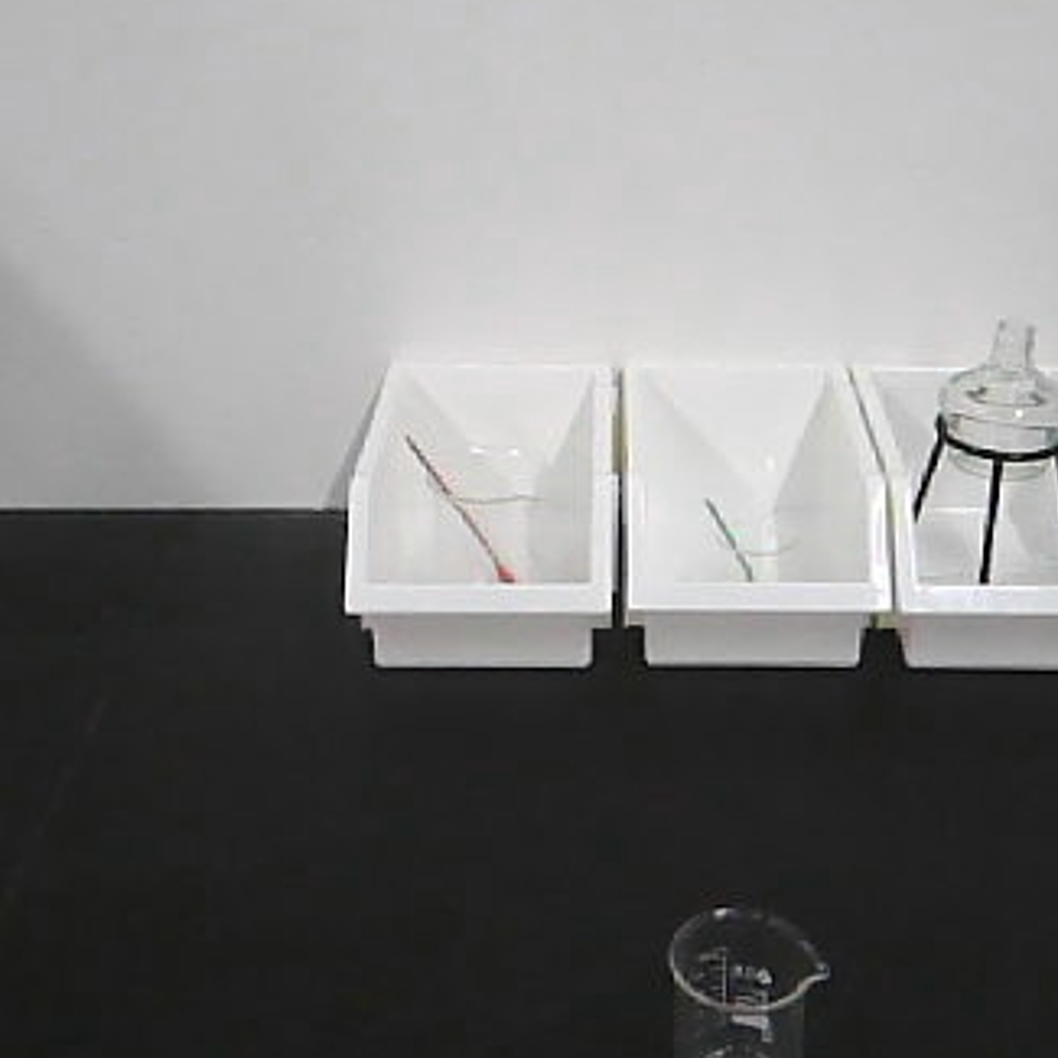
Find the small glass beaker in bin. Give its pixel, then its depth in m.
(496, 476), 1.114 m
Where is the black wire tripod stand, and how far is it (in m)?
(1056, 450), 1.045 m
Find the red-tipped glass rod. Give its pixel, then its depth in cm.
(499, 564), 106.3 cm
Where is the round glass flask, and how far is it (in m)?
(1007, 421), 0.967 m
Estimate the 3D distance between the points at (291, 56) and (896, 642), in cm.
53.1
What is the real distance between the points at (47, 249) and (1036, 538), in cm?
70.2
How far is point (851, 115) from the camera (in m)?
1.04
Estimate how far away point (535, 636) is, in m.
0.94
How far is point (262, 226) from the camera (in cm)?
106.2
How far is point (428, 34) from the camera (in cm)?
101.9
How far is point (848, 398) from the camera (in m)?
1.08
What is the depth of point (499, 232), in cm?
107.1
